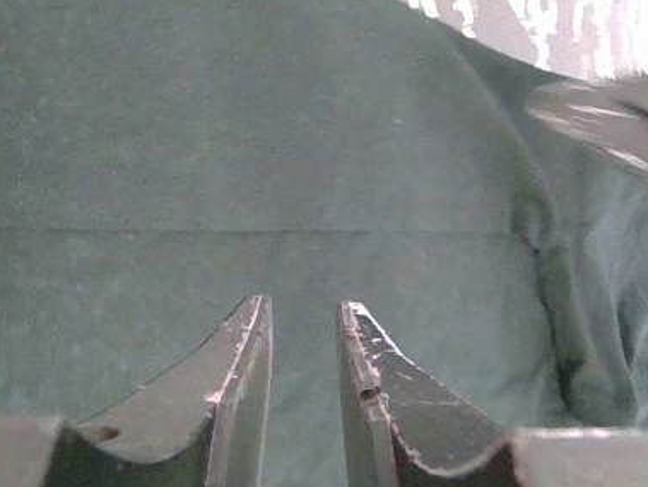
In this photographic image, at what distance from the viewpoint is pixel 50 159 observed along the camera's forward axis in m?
0.224

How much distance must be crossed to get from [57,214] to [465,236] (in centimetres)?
22.9

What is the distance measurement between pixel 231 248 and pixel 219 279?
0.014 meters

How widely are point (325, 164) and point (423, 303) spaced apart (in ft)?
0.325

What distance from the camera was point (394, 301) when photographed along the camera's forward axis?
0.342m

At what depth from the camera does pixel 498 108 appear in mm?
393

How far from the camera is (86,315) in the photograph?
0.235 meters

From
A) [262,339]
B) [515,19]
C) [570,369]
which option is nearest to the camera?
[262,339]

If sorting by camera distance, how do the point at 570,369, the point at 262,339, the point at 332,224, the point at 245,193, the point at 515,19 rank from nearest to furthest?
the point at 262,339 < the point at 245,193 < the point at 332,224 < the point at 515,19 < the point at 570,369

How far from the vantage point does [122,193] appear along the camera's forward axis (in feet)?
0.795

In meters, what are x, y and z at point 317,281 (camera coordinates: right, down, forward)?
(-0.003, 0.017, 0.307)

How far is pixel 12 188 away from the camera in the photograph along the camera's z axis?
21.6 cm

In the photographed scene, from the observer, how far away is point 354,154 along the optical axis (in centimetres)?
31.9

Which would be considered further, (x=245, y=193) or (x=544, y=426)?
(x=544, y=426)

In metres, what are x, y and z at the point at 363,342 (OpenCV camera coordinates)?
(0.007, 0.017, 0.118)

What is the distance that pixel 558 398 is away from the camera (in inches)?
17.87

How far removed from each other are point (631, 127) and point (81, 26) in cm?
22.2

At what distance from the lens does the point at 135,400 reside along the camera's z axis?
91mm

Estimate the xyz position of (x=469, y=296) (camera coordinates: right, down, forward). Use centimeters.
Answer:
(8.3, 3.0, 38.4)

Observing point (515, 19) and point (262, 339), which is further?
point (515, 19)

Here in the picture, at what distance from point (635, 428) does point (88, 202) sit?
469mm

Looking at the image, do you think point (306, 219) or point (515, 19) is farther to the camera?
point (515, 19)

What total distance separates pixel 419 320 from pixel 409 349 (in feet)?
0.054
